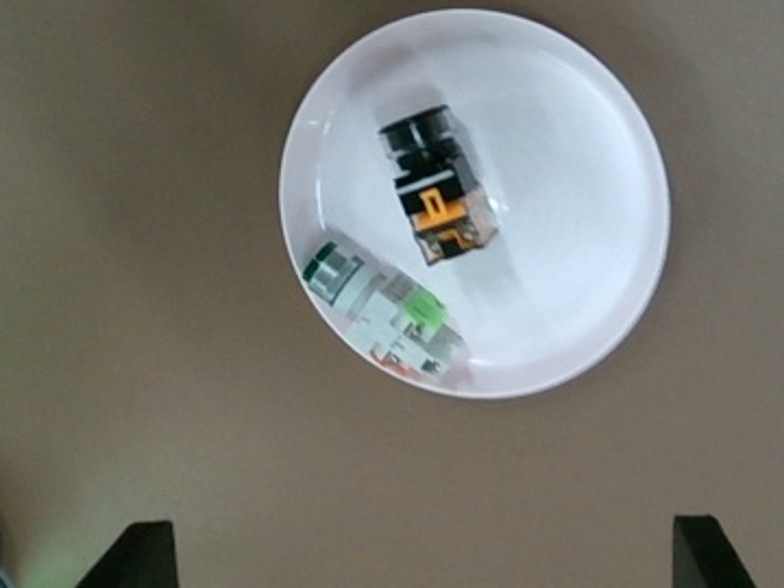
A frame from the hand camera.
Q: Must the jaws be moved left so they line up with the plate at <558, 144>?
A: no
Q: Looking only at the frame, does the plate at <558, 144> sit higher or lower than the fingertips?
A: The plate at <558, 144> is higher in the frame.
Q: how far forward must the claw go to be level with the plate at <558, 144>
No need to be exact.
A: 23 centimetres or so.
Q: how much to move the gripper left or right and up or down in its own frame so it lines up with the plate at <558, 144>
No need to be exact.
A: Shift 5 centimetres to the right and 7 centimetres up.
